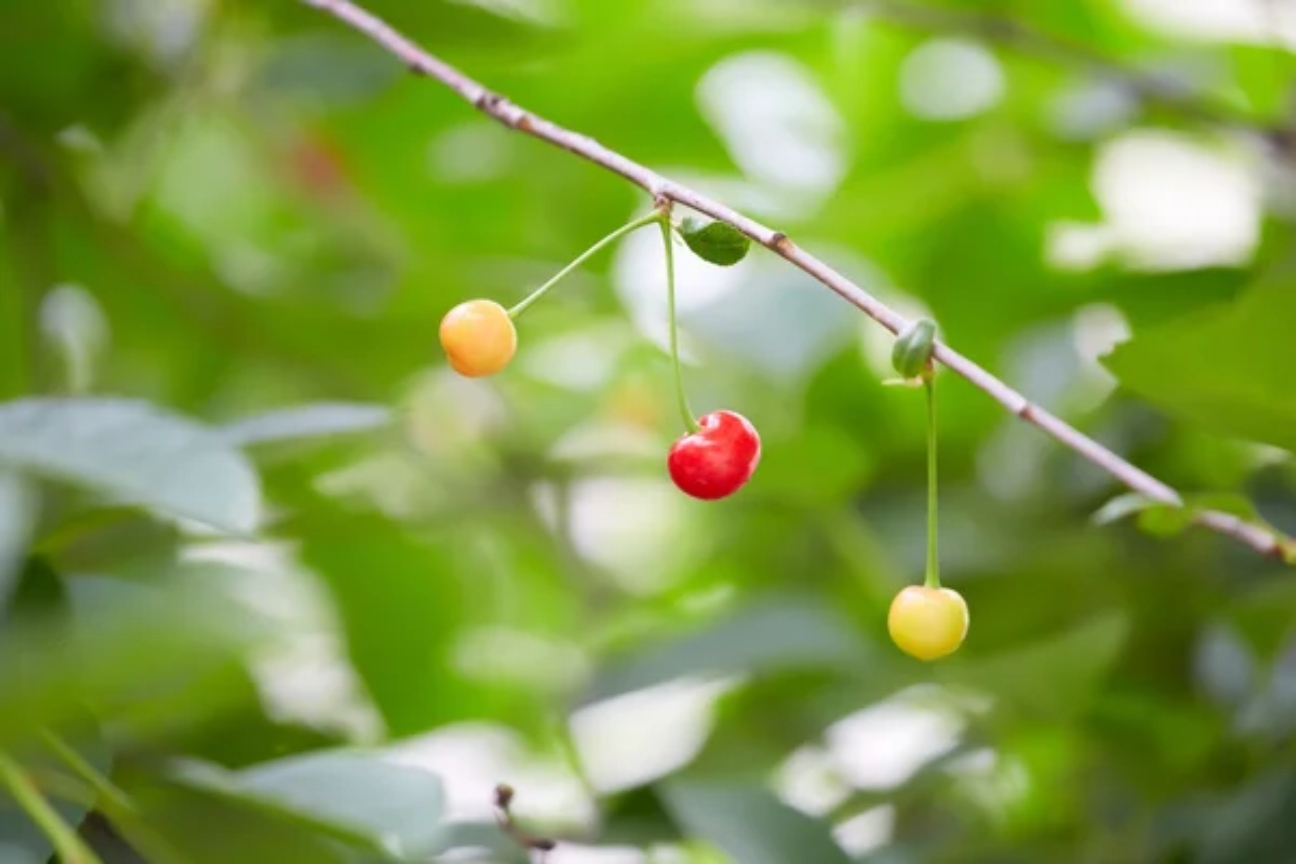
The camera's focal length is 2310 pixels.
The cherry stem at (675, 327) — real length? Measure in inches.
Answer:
It's 1.5 in long.
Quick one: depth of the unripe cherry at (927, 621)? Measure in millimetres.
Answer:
Looks like 389 mm.
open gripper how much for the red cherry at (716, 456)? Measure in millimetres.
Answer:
About 17 mm across.
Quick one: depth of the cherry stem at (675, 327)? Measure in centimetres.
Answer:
Approximately 40.0 cm.
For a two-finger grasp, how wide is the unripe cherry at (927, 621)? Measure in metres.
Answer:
Around 0.013 m, I'd say.
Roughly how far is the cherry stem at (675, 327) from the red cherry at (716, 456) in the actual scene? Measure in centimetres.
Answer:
Estimated: 2.4 cm.
